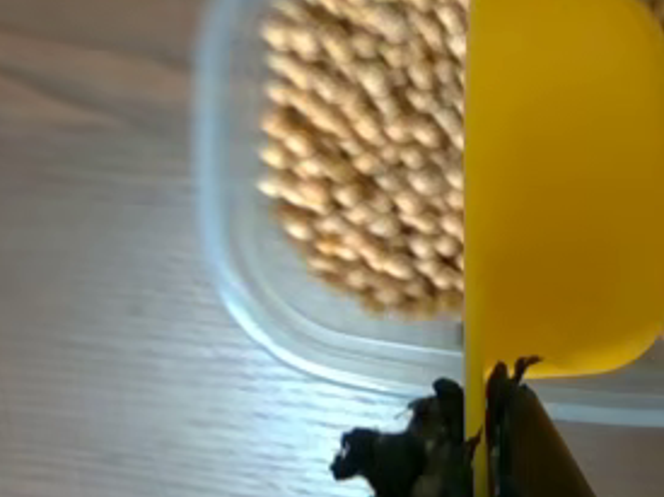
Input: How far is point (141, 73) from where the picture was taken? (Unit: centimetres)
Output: Approx. 25.7 centimetres
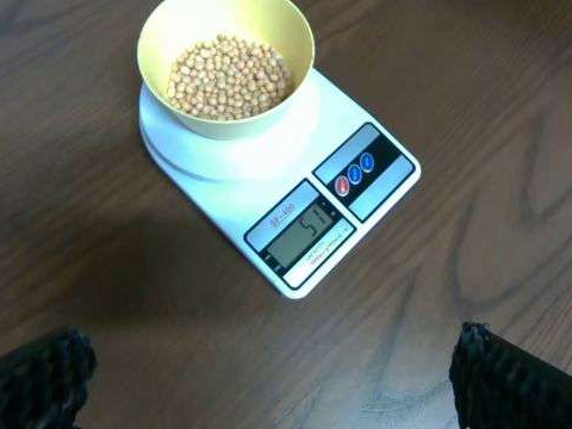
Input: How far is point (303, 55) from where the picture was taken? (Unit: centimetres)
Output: Approx. 27.4 centimetres
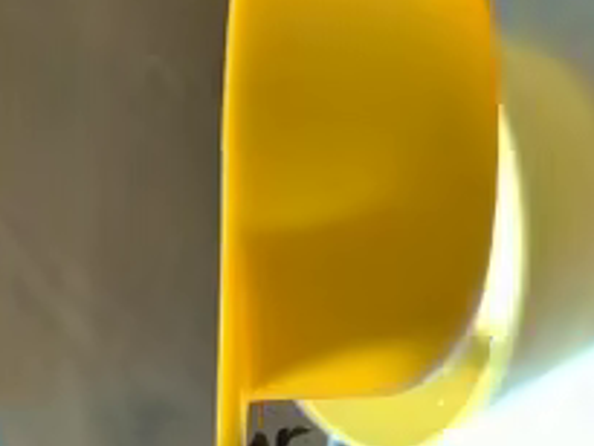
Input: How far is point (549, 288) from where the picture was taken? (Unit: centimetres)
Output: Approx. 20.4 centimetres
